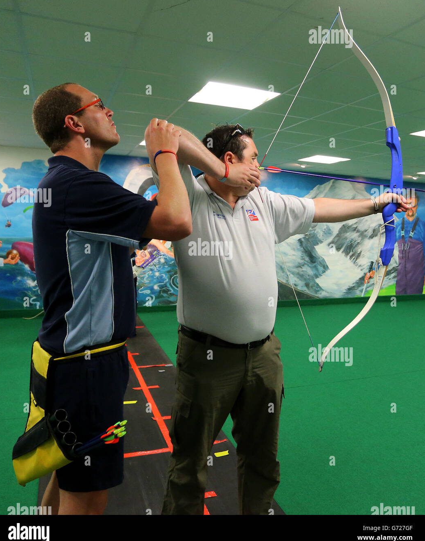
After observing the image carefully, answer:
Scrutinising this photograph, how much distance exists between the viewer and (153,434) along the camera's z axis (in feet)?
7.91

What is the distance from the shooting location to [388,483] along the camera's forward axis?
2006 mm

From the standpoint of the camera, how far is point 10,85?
3460 mm

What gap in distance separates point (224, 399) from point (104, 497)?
0.45m

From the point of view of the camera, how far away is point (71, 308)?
3.32 ft

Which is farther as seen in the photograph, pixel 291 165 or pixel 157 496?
pixel 291 165

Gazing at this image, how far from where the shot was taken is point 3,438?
7.79ft

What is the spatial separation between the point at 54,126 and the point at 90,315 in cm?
56

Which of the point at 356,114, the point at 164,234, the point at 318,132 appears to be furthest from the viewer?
the point at 318,132

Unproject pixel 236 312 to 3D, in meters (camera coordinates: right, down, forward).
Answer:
(0.08, 0.14, 1.28)

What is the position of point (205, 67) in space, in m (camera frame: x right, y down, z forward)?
(-0.05, -1.60, 3.03)

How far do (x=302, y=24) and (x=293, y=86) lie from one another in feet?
3.45

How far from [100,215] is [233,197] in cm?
57

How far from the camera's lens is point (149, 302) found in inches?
267

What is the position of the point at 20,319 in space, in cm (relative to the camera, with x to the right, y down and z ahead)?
(-295, 75, 594)

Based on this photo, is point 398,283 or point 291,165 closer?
point 291,165

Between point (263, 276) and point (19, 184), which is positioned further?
point (19, 184)

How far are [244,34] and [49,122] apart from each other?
6.20 ft

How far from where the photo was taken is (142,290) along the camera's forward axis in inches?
266

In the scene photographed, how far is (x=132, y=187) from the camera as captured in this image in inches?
264

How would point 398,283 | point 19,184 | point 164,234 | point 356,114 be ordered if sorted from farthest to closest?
1. point 398,283
2. point 19,184
3. point 356,114
4. point 164,234

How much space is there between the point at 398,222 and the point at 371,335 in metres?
4.59

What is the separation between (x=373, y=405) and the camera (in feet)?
9.88
